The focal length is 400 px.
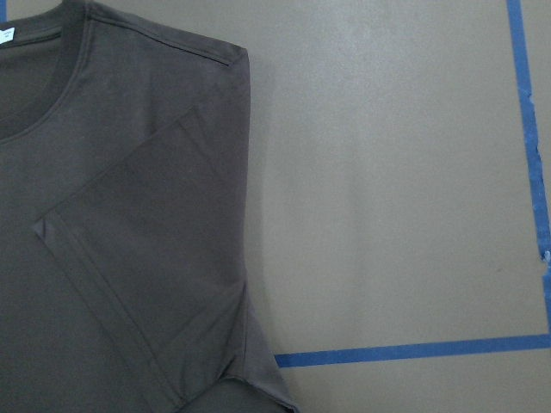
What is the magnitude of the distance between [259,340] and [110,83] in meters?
0.23

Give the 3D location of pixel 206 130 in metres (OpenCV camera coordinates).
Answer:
(-0.054, -0.057, 0.304)

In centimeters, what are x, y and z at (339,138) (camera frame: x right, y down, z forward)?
(4.7, -5.0, 29.8)

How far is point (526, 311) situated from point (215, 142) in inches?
10.10

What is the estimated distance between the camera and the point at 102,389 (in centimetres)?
29.2

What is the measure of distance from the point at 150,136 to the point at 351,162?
0.508 ft

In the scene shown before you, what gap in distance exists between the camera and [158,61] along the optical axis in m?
0.31

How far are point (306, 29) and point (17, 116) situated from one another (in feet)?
0.78

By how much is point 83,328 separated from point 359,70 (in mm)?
284

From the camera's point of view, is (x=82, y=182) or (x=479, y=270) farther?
(x=82, y=182)

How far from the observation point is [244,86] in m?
0.30

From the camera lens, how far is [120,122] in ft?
1.01

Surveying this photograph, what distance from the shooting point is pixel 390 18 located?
0.30 metres

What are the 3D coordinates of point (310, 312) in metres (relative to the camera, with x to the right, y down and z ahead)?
(0.025, 0.079, 0.291)

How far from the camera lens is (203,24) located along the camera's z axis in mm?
311

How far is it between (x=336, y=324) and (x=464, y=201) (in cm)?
12.9

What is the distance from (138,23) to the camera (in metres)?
0.31

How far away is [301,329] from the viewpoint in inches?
11.43

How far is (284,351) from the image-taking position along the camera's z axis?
29.0 cm

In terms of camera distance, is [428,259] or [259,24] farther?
[259,24]

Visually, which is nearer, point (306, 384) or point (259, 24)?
point (306, 384)
